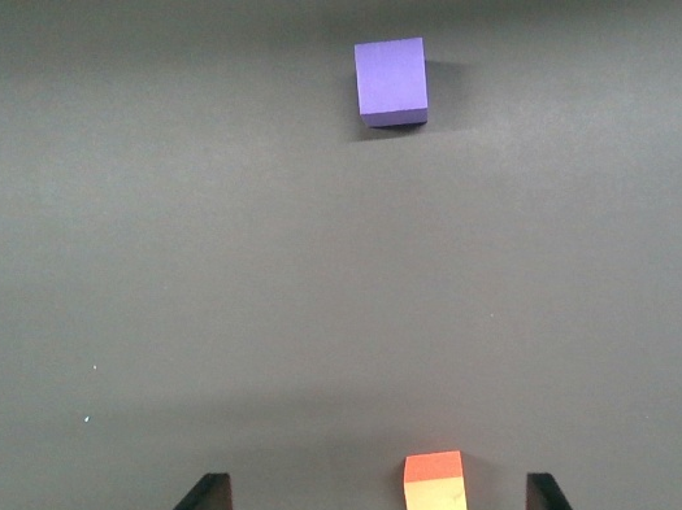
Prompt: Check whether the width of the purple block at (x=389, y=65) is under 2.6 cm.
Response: No

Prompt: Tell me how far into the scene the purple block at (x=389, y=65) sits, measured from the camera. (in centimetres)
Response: 46.9

